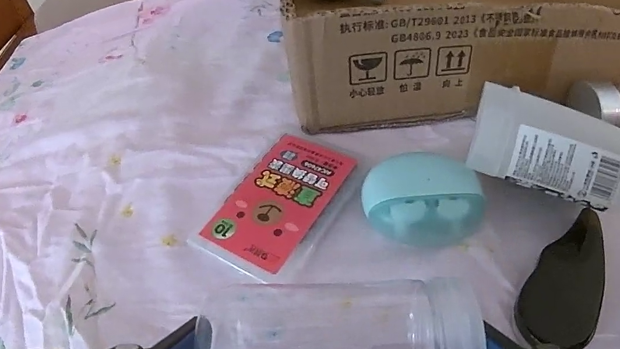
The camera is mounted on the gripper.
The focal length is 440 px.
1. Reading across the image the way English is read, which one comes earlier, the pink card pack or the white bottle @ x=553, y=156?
The pink card pack.
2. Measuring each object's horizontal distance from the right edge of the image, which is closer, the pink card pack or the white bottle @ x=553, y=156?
The white bottle.
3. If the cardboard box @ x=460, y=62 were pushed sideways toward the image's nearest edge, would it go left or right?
Right.
